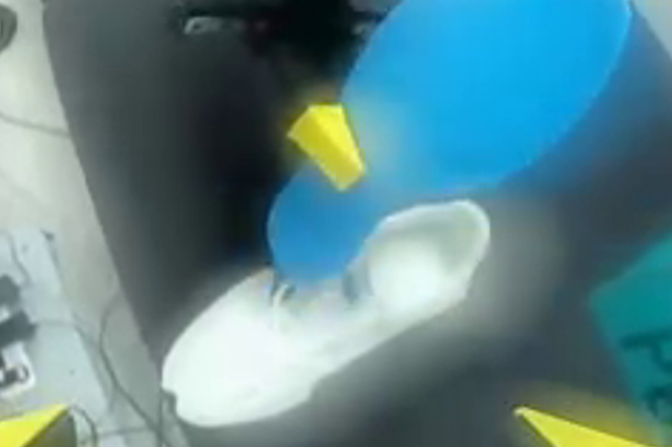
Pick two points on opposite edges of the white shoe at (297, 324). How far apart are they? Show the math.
Real size ≈ 28.0 cm
Edges: (175, 403), (480, 209)
Size in the image = √((480 - 175)² + (403 - 209)²) = 361 px
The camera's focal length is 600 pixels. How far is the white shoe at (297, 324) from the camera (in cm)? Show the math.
Depth = focal length × real size / size in the image = 600 × 28.0 / 361 = 46.5 cm
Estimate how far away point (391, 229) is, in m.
0.483
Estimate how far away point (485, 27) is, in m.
0.200
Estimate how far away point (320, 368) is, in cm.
44.5
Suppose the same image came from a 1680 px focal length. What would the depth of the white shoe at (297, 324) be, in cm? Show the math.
Depth = focal length × real size / size in the image = 1680 × 28.0 / 361 = 130.3 cm
